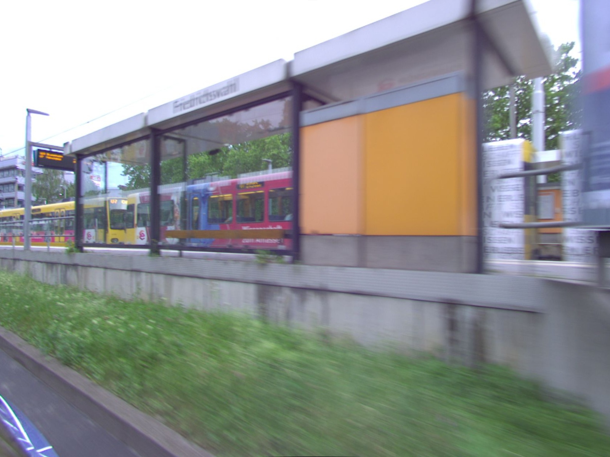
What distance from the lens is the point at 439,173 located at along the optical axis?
3698 millimetres

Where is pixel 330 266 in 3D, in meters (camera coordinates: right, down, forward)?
(0.30, 0.44, 4.45)

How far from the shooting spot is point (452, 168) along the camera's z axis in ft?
11.9

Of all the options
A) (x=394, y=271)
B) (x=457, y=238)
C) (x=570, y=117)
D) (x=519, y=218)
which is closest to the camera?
(x=570, y=117)

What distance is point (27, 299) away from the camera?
21.1 ft

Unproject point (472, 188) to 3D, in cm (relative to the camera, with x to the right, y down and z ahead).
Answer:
(155, -36, 347)

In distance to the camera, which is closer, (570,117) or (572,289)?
(570,117)

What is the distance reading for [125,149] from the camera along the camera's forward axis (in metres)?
9.22

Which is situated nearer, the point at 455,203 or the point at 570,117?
the point at 570,117

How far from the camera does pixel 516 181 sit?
3314 mm

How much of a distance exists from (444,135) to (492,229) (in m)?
0.99

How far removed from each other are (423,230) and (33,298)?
6833mm

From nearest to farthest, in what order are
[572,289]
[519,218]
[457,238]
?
[572,289] < [519,218] < [457,238]

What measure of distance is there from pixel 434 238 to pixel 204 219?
12850 millimetres

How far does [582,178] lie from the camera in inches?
93.1

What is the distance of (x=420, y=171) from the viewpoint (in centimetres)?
382

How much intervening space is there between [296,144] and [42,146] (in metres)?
10.9

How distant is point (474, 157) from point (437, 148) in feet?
1.21

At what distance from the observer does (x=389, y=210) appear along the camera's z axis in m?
4.03

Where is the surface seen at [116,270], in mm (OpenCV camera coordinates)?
(-3869, 833, 7925)

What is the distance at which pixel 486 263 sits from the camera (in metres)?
3.66

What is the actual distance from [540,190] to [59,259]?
10.6 m
